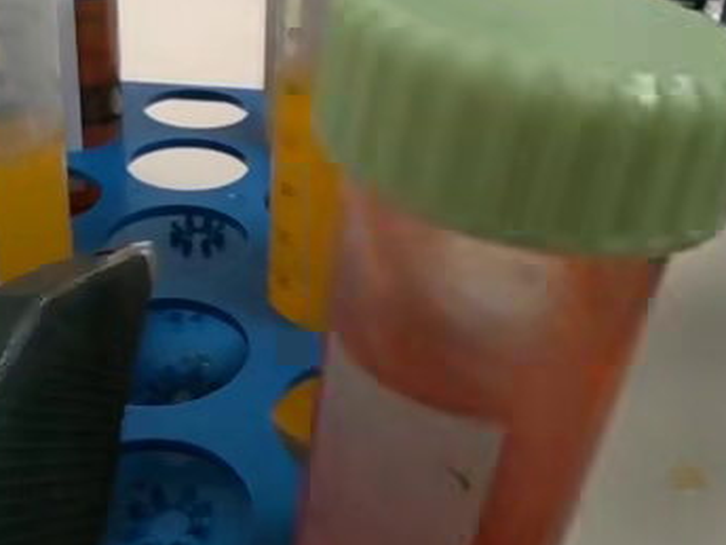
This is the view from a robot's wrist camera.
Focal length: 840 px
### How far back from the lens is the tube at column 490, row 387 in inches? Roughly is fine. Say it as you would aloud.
Three inches

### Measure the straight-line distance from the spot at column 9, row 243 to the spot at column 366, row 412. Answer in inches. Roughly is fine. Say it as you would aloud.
Three inches

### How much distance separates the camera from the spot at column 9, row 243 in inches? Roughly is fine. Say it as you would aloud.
Five inches

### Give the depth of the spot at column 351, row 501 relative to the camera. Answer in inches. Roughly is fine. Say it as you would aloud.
Three inches

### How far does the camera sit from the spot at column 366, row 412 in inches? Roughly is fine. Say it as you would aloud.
Three inches

